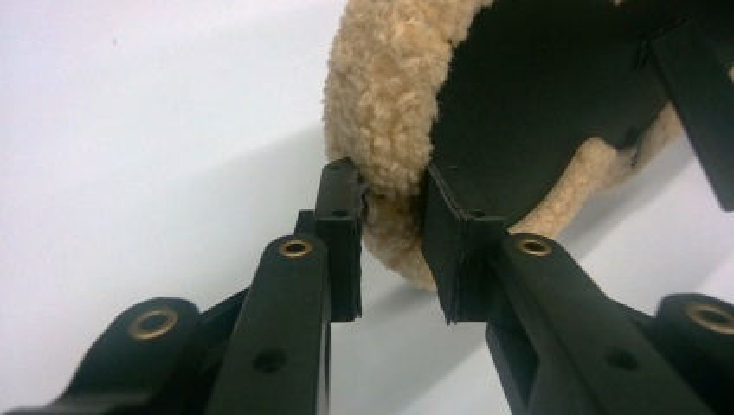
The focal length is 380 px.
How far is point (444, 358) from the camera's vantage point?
159mm

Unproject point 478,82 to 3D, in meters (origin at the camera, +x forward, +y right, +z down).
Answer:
(0.120, 0.036, -0.040)

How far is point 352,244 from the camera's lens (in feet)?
0.266

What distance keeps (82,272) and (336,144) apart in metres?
0.133

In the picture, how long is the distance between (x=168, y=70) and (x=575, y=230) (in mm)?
260

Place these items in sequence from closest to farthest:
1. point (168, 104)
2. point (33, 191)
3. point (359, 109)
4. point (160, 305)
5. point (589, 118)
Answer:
point (160, 305) < point (359, 109) < point (589, 118) < point (33, 191) < point (168, 104)

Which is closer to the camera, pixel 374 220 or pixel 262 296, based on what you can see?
pixel 262 296

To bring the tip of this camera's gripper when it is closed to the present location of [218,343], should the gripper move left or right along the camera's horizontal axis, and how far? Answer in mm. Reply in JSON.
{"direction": "left", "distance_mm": 31}

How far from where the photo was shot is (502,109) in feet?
0.432

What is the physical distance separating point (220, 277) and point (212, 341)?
10.9 centimetres

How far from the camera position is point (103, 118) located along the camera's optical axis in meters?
0.209

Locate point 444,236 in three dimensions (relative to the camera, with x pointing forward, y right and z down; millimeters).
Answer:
(90, 18, 7)

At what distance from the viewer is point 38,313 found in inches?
5.94

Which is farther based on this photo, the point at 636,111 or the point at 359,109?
the point at 636,111

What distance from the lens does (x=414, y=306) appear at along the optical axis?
170mm

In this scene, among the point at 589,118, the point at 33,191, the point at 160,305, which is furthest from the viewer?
the point at 33,191

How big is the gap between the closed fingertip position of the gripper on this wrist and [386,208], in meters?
0.005

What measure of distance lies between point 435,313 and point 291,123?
134 millimetres

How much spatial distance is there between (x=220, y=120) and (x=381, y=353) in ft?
0.513

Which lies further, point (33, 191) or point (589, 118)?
point (33, 191)

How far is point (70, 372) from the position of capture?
0.463 ft

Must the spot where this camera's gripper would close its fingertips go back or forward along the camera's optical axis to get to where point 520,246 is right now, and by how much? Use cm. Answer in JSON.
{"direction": "back", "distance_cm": 3.1}

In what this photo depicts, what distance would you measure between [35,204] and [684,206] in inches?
13.64

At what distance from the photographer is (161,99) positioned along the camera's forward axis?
22.1cm

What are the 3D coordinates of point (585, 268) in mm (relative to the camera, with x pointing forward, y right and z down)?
(190, 111, 31)

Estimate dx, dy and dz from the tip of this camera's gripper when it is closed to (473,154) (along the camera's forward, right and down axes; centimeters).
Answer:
(3.0, 3.4, -1.5)

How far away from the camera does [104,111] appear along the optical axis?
0.695 ft
